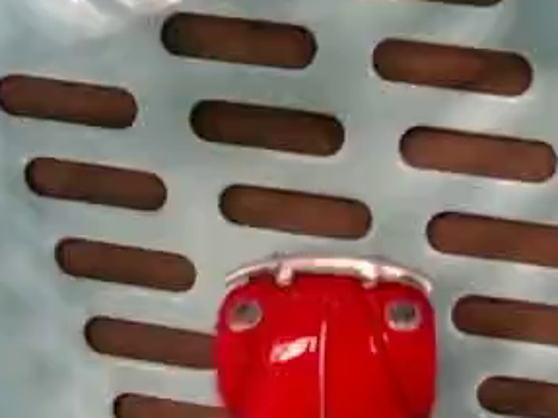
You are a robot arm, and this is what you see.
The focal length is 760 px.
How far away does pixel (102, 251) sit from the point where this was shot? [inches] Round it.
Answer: 8 in
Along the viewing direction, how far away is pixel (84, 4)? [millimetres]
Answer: 191 mm
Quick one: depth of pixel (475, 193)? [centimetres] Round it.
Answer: 18 cm
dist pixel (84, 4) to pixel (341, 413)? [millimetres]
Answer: 120 mm
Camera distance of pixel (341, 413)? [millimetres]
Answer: 130 mm
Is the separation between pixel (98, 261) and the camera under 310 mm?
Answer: yes
